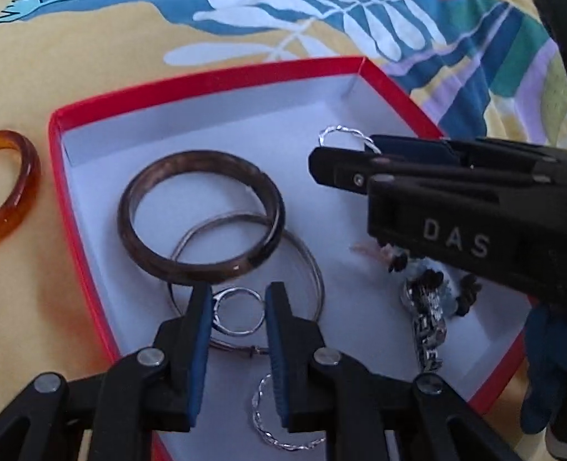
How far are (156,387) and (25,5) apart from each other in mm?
380

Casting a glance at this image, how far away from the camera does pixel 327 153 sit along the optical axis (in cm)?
15.4

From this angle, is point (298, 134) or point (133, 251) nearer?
point (133, 251)

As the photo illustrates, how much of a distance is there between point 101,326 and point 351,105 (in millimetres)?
213

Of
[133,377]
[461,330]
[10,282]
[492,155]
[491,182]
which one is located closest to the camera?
[133,377]

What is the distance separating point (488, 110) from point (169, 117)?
29.8 cm

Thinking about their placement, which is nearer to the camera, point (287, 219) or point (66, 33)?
point (287, 219)

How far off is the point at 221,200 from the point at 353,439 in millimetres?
133

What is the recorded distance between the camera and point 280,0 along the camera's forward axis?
28.9 centimetres

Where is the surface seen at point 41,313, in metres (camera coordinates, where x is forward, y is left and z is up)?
(0.114, 0.100, -0.038)

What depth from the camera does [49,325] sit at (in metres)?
0.113

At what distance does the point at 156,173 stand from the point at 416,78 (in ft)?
0.864

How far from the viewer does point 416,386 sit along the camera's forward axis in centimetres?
7.1

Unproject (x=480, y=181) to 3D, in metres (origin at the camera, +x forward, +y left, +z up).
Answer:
(0.097, -0.065, 0.014)

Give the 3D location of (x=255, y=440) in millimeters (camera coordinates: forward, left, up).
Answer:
(119, 8, -85)

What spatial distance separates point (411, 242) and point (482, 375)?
0.122 metres

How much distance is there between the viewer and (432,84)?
285 mm

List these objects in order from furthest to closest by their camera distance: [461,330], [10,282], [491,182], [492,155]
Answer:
[461,330] → [492,155] → [10,282] → [491,182]

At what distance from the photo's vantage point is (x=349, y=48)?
28.1 centimetres

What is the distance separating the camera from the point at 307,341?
9.0cm

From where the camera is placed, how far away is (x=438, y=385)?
0.070 metres

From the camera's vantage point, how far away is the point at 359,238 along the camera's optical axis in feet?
0.593

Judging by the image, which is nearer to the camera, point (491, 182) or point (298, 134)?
point (491, 182)
